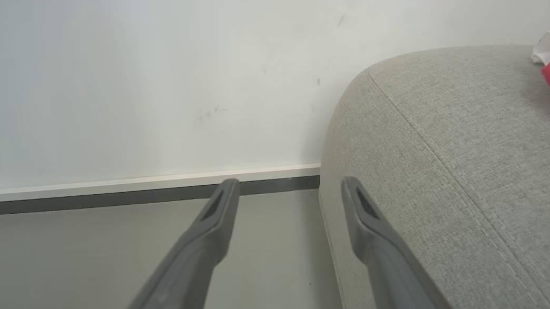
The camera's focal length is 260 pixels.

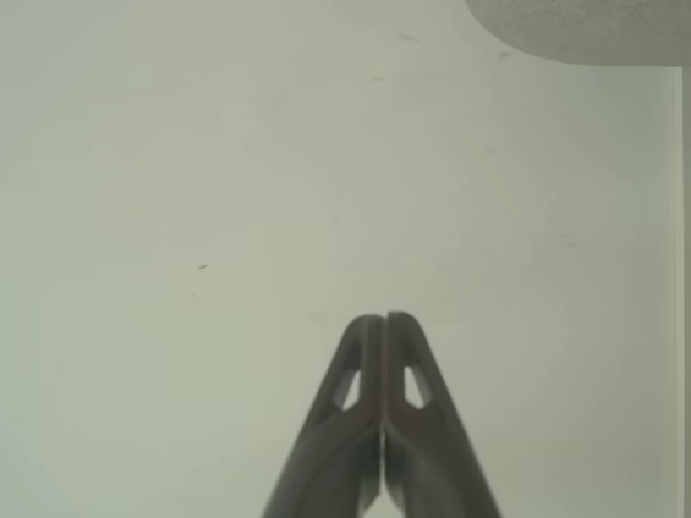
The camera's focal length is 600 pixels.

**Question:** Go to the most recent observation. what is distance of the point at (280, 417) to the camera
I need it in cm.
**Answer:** ~65.2 centimeters

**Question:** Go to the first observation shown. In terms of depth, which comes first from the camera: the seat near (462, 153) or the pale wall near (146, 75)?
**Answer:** the seat

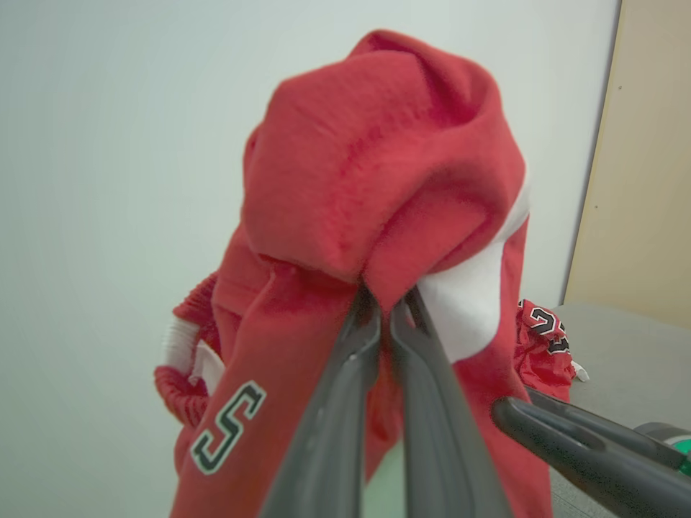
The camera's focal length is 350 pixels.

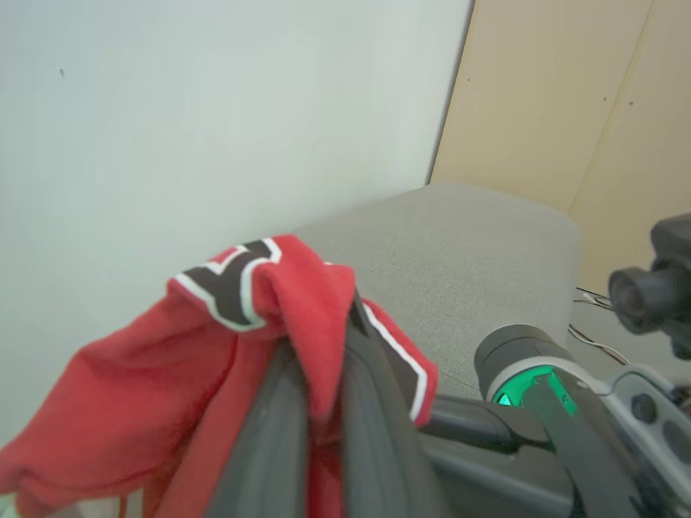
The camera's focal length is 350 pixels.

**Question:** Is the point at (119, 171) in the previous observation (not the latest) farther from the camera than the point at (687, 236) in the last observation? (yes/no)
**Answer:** yes

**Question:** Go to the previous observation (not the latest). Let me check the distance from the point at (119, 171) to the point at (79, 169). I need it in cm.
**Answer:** ~4.1 centimeters

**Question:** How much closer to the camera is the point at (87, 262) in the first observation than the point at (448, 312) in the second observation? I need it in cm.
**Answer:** 17.0 centimeters

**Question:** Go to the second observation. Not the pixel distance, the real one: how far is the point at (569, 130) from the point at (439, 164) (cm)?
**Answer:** ~13.9 centimeters

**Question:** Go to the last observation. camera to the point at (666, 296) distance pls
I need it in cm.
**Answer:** ~10.2 centimeters

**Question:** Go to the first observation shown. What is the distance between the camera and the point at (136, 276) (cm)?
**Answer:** ~44.1 centimeters

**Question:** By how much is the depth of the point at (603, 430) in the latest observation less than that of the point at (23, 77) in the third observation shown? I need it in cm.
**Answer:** 27.3 centimeters

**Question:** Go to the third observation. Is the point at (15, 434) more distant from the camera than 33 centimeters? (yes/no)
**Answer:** yes

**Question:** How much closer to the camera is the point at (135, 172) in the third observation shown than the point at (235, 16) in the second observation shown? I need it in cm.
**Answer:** 9.6 centimeters

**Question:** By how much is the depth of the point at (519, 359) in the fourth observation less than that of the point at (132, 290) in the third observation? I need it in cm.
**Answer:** 31.1 centimeters

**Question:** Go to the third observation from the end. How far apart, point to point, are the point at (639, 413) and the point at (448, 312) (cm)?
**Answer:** ~28.4 centimeters

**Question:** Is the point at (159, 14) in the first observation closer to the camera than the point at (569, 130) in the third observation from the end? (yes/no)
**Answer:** yes

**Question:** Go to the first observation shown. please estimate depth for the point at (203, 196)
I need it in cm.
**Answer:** ~56.1 centimeters

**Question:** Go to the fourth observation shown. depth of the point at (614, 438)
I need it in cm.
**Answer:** ~11.0 centimeters

